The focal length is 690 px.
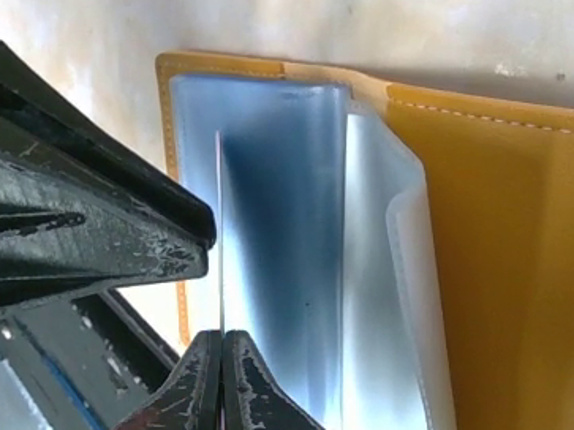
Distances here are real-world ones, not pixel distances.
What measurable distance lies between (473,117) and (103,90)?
0.169 m

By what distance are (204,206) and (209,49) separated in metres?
0.048

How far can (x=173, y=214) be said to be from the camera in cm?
18.2

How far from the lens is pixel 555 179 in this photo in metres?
0.124

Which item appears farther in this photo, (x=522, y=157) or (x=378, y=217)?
(x=378, y=217)

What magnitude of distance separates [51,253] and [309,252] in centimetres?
6.8

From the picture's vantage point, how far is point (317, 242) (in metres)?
0.174

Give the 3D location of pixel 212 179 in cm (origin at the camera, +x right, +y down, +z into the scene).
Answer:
(-2.2, -1.0, 19.8)

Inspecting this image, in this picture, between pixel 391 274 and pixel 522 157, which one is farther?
pixel 391 274

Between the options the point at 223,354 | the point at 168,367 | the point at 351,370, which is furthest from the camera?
the point at 168,367

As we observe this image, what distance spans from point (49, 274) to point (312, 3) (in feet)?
0.320

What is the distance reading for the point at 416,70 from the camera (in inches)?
5.83

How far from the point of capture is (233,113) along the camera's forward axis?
184mm

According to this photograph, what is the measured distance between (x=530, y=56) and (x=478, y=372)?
0.065m

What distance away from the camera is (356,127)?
0.157m

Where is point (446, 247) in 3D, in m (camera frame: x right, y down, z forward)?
(0.033, 0.007, 0.146)

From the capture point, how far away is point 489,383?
14.5cm

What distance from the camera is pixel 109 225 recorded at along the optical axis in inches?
6.71

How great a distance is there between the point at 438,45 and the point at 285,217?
2.33 inches

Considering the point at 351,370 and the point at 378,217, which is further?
the point at 351,370

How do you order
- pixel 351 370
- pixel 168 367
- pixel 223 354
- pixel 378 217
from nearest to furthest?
pixel 223 354, pixel 378 217, pixel 351 370, pixel 168 367

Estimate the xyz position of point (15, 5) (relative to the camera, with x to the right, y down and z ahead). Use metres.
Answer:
(-0.125, -0.096, 0.311)

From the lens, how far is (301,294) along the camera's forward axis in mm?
182
